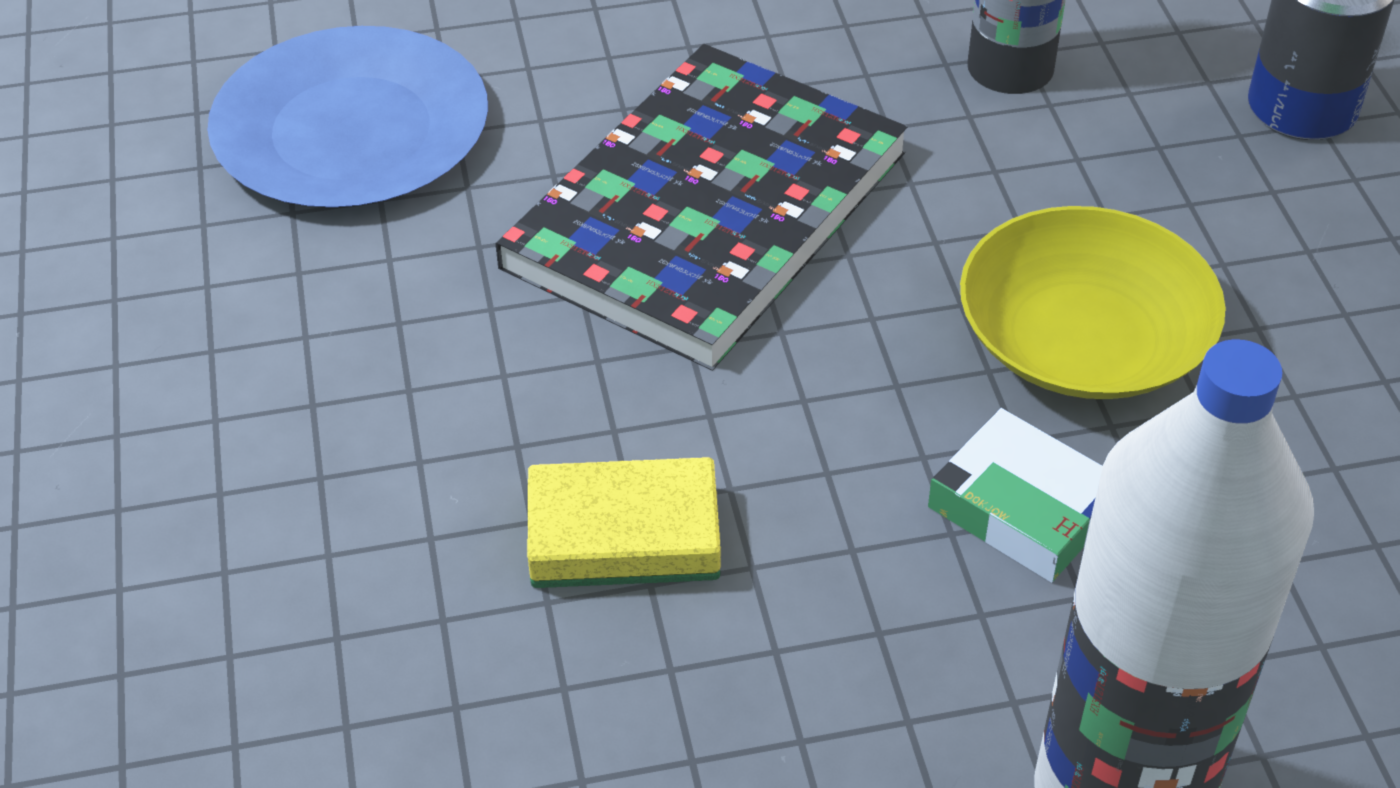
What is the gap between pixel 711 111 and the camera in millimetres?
1327

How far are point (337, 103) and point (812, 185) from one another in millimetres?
335

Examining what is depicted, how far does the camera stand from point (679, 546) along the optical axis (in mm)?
1080

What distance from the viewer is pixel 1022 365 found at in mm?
1191

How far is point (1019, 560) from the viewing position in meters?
1.103

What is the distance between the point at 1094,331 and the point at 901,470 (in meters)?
0.163

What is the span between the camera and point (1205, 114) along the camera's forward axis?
1.358 meters

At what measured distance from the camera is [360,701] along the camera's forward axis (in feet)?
3.437

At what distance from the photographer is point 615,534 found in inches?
42.75

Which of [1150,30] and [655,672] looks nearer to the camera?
[655,672]

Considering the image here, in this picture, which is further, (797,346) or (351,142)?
(351,142)

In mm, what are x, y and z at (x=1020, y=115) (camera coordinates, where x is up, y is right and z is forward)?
(188, 216, 1358)

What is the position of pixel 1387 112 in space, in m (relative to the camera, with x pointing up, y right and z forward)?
(0.190, 0.464, 1.358)

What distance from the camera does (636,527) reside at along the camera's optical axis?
3.573 ft

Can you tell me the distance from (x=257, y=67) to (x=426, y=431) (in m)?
0.348

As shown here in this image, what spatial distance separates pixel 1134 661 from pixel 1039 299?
0.411 meters
